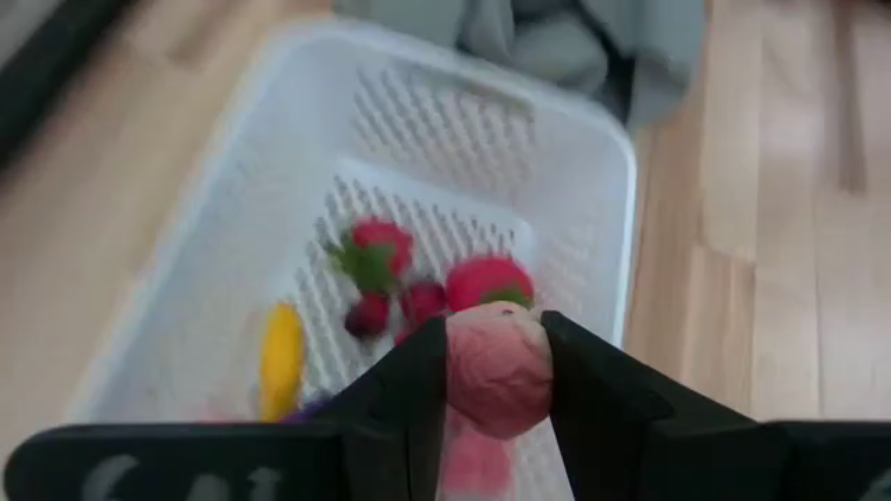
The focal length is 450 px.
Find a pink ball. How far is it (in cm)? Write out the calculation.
Location: (499, 348)
Edge pixels: (499, 302), (499, 437)
Size in pixels = 437 - 302 = 135 px
Actual size ≈ 2.9 cm
Depth = focal length * actual size / size in pixels = 450 * 2.9 / 135 = 9.7 cm
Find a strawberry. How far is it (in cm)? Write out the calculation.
Location: (487, 279)
Edge pixels: (445, 285), (530, 280)
Size in pixels = sqrt((530 - 445)^2 + (285 - 280)^2) = 85 px
Actual size ≈ 4.2 cm
Depth = focal length * actual size / size in pixels = 450 * 4.2 / 85 = 22.2 cm
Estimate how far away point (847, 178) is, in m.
0.314
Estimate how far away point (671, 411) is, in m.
0.060
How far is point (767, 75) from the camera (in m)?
0.332
